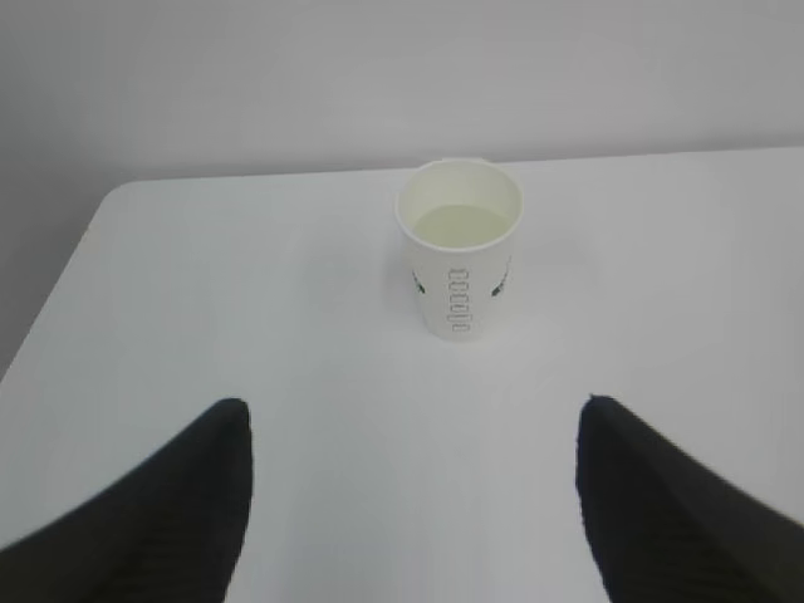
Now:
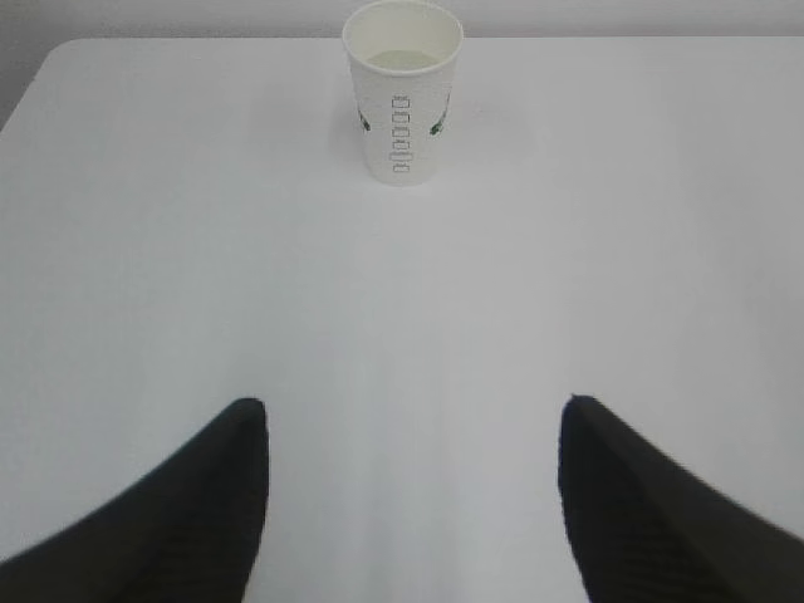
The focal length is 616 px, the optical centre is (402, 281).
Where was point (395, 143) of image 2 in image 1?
[453, 307]
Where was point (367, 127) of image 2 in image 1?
[422, 290]
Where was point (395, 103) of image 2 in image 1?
[452, 275]
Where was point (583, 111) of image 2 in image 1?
[658, 244]
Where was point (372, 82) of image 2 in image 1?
[427, 256]
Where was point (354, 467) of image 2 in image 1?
out of view
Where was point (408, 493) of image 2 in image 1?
out of view
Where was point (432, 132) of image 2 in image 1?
[493, 294]
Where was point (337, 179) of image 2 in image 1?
[391, 334]
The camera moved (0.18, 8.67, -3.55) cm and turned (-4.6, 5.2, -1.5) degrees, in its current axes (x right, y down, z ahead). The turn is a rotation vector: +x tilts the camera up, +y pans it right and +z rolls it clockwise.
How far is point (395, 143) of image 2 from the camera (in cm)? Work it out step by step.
Match in image 1: (453, 307)
Lens distortion: small
With the camera's turn undone = (453, 307) rotated by (4.6, -5.2, 1.5) degrees = (397, 258)
Shift in y = 258 − 143 = 115 px
Pixels from centre = 258 − 281 = -23 px
Depth = (focal length × move down − pixels from centre × move ahead) / shift = (616 × 8.67 − (-23) × (-3.55)) / 115 = (5340.72 − 81.65) / 115 = 5259.07 / 115 = 45.7 cm
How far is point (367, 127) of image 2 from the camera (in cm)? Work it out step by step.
Match in image 1: (422, 290)
Lens distortion: small
With the camera's turn undone = (422, 290) rotated by (4.6, -5.2, 1.5) degrees = (366, 240)
Shift in y = 240 − 127 = 113 px
Pixels from centre = 240 − 281 = -41 px
Depth = (focal length × move down − pixels from centre × move ahead) / shift = (616 × 8.67 − (-41) × (-3.55)) / 113 = (5340.72 − 145.55) / 113 = 5195.17 / 113 = 46.0 cm
